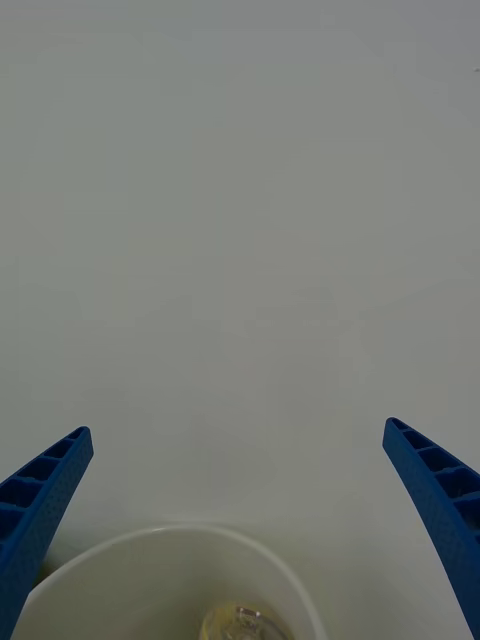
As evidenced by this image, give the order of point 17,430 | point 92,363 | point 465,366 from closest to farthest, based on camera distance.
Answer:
point 465,366
point 92,363
point 17,430

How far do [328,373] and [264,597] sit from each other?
0.559 feet

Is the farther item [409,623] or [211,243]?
[409,623]

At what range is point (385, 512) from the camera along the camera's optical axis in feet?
0.91

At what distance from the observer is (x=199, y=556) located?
30.1 centimetres

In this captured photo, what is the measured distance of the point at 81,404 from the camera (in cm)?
29.3

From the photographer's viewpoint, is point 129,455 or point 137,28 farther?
point 129,455

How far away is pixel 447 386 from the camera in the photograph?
0.25 m

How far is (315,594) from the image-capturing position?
0.30 m

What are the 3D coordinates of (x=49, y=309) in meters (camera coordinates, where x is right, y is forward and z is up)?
(-0.133, 0.279, 0.009)

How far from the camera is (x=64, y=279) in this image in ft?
0.90

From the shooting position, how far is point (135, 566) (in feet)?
0.98

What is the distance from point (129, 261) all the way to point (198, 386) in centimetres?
9.8

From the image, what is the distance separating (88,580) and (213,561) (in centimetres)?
9.3

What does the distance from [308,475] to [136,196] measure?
8.97 inches

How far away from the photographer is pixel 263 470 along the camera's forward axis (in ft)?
0.93

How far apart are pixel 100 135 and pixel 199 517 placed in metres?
0.29

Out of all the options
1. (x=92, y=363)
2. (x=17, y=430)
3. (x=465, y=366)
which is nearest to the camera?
(x=465, y=366)

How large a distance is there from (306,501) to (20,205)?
29.3 centimetres

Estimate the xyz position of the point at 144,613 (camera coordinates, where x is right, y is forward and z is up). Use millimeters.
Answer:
(-72, 304, -228)

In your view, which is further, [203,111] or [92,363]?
[92,363]

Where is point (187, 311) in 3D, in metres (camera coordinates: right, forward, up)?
(-0.032, 0.265, 0.008)

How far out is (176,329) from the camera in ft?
0.88
